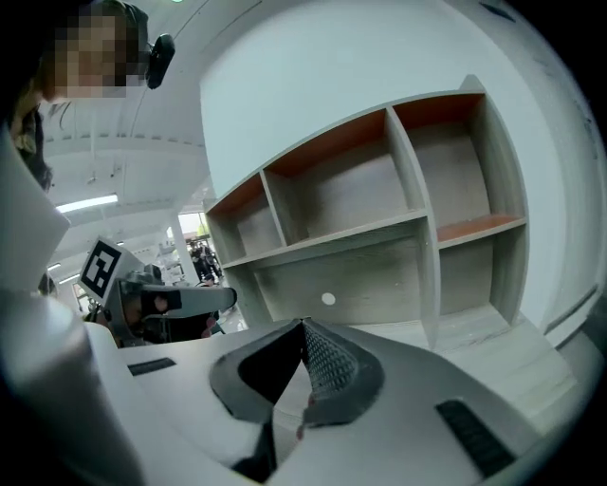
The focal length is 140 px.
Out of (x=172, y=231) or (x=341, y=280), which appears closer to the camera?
(x=341, y=280)

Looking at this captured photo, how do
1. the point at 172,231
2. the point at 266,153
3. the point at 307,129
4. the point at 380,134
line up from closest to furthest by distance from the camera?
1. the point at 380,134
2. the point at 307,129
3. the point at 266,153
4. the point at 172,231

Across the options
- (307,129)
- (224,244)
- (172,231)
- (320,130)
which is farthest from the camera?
(172,231)

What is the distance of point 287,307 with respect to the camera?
57.7 centimetres

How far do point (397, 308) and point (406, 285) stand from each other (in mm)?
83

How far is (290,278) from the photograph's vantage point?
1.749 ft

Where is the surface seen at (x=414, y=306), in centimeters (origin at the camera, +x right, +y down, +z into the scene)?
(34.1, 18.5, 35.7)

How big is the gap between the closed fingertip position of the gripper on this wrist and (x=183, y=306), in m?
0.121

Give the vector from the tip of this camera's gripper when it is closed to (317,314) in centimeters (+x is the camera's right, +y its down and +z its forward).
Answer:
(5.8, 21.3, 41.6)

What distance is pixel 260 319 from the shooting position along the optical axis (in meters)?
0.573

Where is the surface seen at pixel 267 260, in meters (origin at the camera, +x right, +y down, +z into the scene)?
(-0.139, 0.056, 0.537)

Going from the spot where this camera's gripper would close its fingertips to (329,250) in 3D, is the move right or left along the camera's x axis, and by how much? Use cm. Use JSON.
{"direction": "right", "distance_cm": 8.3}

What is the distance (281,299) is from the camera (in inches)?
22.89

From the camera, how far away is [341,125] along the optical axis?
0.762ft

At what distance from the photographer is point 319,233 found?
1.459 ft

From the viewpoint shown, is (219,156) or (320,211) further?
(219,156)

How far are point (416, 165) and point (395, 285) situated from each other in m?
0.325

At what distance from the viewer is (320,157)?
13.88 inches

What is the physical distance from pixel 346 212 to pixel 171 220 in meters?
4.132

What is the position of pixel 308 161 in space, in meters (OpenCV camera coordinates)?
(0.013, -0.234, 0.366)

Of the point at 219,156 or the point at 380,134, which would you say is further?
the point at 219,156

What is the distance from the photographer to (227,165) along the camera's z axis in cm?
53.9

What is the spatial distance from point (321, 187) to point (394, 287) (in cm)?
37.0

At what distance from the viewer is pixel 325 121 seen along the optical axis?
347mm

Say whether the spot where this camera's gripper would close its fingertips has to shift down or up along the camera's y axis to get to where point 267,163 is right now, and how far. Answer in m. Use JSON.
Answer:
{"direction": "up", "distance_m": 0.255}

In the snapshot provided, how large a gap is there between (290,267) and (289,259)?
4.0cm

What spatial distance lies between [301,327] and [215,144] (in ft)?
2.740
